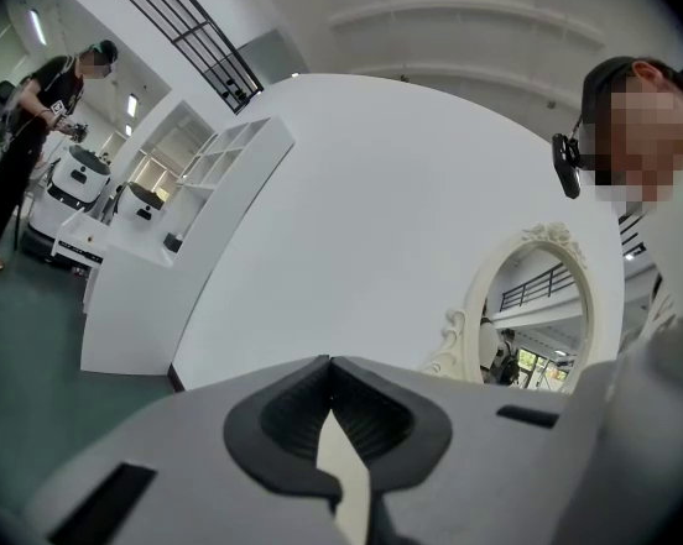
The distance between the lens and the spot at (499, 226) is 57.5 cm.
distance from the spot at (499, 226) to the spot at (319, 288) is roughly 73.3 cm
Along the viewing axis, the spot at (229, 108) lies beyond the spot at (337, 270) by 126.4 cm.
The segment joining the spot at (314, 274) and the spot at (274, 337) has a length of 31.6 cm.
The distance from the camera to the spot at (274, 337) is 72.2 cm.
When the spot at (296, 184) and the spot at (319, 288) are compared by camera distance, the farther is the spot at (296, 184).
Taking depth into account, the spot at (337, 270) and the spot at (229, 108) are 331.1 cm apart.
